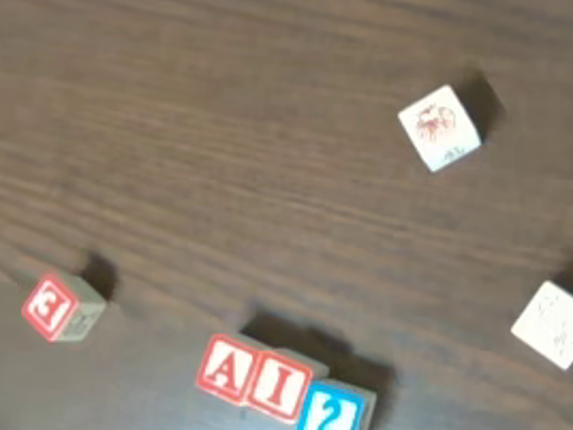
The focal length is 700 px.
The camera sees the surface at (244, 343) at a depth of 37 cm.
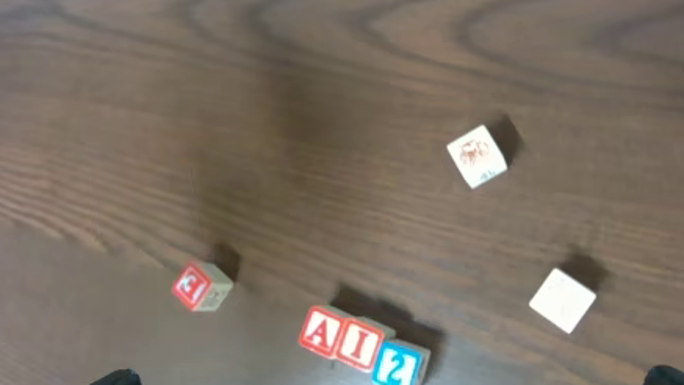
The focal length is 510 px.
The camera sees the surface at (612, 343) at a depth of 31 cm.
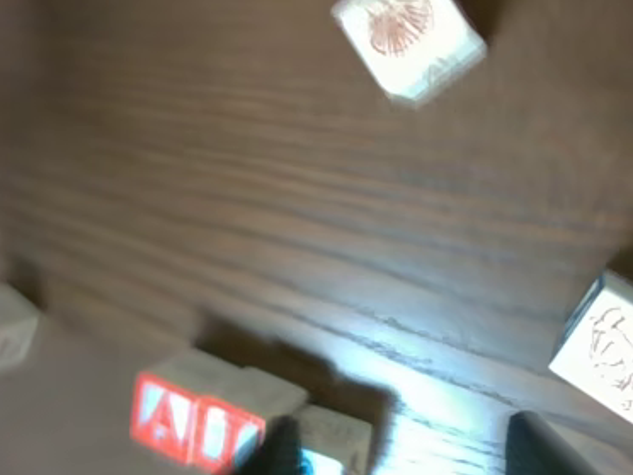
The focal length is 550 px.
The camera sees the surface at (196, 259) at a depth of 24 cm.
